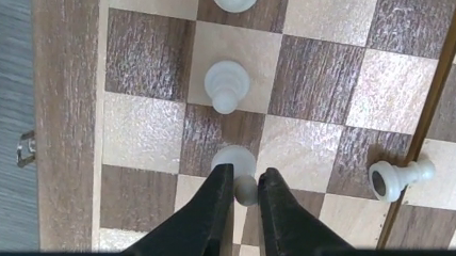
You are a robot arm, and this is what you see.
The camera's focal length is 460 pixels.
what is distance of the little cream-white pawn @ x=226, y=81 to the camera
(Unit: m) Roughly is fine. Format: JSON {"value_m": 0.16}
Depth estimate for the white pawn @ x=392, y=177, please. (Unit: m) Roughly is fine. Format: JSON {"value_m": 0.17}
